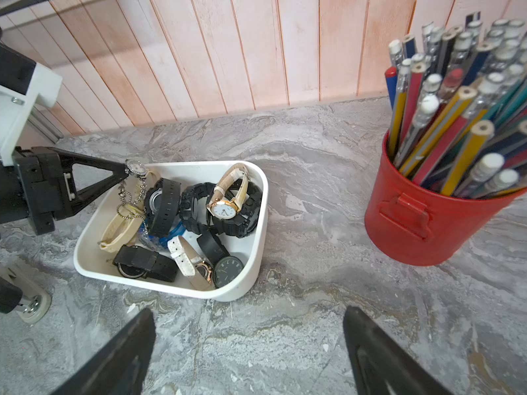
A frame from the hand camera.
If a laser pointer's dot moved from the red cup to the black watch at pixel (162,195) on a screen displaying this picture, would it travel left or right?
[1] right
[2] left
2
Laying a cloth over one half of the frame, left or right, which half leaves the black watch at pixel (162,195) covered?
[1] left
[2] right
1
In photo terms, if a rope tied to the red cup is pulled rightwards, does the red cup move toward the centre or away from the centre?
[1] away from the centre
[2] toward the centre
1
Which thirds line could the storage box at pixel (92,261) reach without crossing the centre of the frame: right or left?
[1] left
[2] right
1
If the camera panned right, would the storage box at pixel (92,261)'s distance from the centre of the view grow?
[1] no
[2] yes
2
